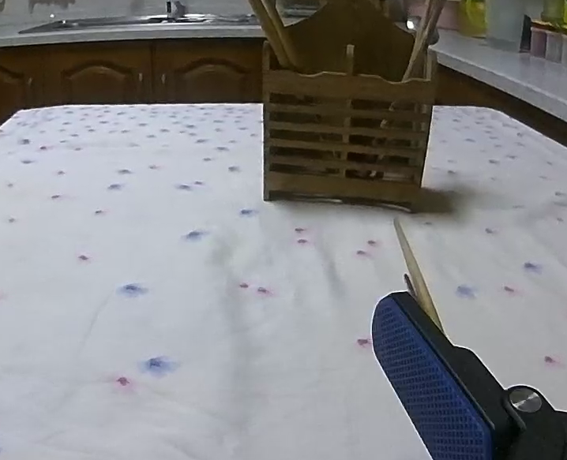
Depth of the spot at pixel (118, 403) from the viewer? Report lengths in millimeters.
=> 214
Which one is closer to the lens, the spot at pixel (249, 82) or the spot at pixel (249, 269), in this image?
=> spot at pixel (249, 269)
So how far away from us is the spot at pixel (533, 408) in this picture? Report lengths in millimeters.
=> 73
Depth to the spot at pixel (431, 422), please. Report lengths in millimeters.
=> 87
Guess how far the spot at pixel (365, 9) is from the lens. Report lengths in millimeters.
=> 410
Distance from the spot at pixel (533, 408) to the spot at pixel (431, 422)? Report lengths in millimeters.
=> 21
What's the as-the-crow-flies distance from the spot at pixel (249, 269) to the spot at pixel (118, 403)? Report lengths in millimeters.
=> 140
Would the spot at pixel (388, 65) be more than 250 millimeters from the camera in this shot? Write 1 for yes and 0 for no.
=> 1
